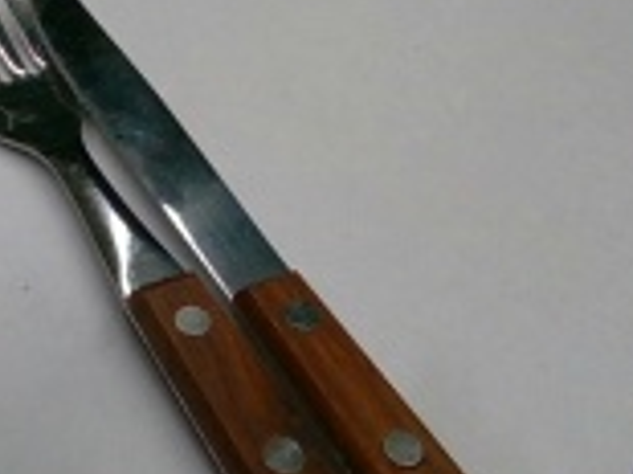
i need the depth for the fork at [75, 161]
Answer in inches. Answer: 6.6in
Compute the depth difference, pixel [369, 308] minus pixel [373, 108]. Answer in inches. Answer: -1.5in
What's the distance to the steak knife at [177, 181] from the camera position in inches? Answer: 6.6in
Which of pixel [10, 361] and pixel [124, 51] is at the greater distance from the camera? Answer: pixel [124, 51]
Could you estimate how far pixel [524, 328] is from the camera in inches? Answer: 6.7in
